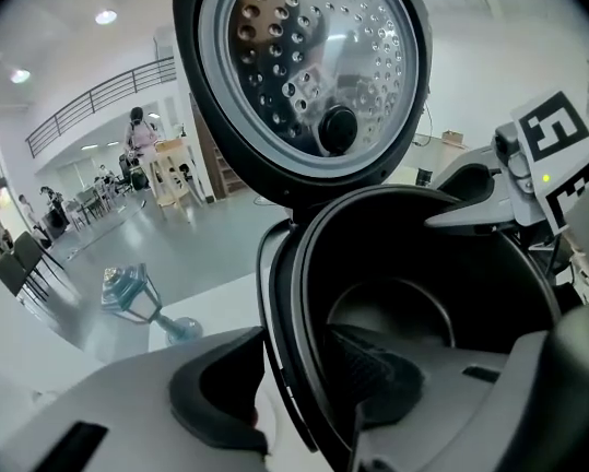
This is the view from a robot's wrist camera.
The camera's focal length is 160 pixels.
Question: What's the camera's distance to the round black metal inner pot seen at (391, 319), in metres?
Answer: 0.159 metres

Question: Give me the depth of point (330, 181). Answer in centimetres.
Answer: 17.0 centimetres

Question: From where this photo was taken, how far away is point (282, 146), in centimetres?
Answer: 13.1 centimetres

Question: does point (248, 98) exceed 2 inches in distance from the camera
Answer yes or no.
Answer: Yes

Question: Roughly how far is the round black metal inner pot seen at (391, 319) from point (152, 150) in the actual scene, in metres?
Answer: 2.548 metres

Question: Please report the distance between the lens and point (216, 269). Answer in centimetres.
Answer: 118.5 centimetres

